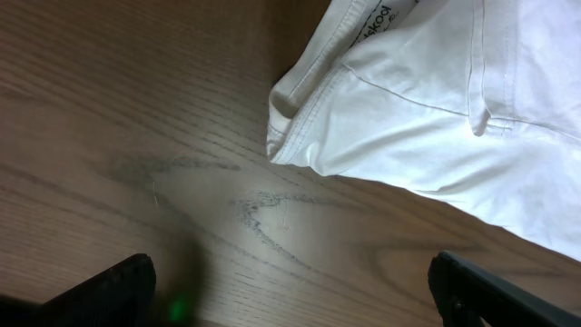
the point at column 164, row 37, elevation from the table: 0.00m.
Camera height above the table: 0.21m.
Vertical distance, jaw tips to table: 0.14m.
